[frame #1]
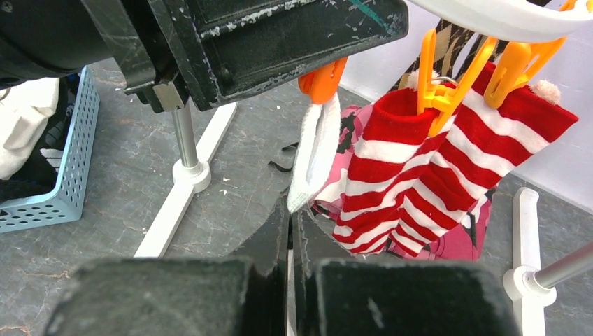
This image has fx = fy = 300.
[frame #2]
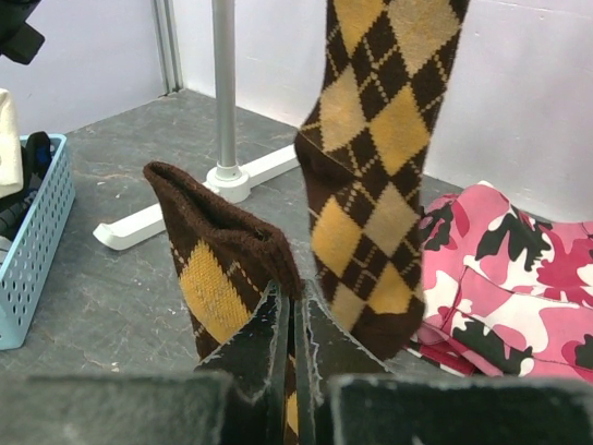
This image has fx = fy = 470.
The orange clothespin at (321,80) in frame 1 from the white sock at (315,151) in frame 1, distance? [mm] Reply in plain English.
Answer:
I'd say 30 mm.
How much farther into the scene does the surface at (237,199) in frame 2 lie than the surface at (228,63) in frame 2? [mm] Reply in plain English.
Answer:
The surface at (237,199) in frame 2 is farther by 96 mm.
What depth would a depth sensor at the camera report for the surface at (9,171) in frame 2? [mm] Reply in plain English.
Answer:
Its depth is about 459 mm.
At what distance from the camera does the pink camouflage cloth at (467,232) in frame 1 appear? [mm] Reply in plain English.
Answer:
About 456 mm from the camera.
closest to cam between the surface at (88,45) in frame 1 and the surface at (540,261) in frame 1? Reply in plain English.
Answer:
Closer: the surface at (88,45) in frame 1
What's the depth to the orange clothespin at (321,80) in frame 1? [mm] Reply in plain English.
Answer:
The depth is 126 mm.
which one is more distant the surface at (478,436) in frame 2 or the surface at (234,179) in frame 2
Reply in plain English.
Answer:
The surface at (234,179) in frame 2 is further.
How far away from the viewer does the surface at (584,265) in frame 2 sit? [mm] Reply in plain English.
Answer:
Looks like 480 mm.
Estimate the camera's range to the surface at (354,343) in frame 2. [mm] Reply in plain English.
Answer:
That's 92 mm.
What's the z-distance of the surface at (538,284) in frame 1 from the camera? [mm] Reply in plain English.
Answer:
The depth is 419 mm.
